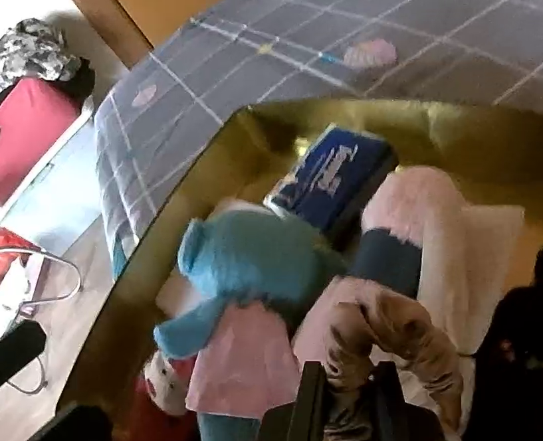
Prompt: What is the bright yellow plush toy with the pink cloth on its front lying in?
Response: The toy is teal blue, not yellow; it's in a bin.

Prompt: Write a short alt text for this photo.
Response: A view from a gripper camera of a bin holding plush toys and a small dark blue box, beside a grey patterned cloth.

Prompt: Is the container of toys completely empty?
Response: No, it has several soft toys and other items in it.

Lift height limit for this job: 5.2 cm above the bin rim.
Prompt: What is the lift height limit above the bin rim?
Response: 5.2 cm

Prompt: Need the farther of the point at column 520, row 219 and the point near column 22, row 132 from the camera.
Response: The point near column 22, row 132.

Prompt: What depth does the camera see the point at column 70, row 127 at?
Response: About 132.4 cm.

Prompt: Report the depth value at the point near column 394, row 332.
Response: About 10.4 cm.

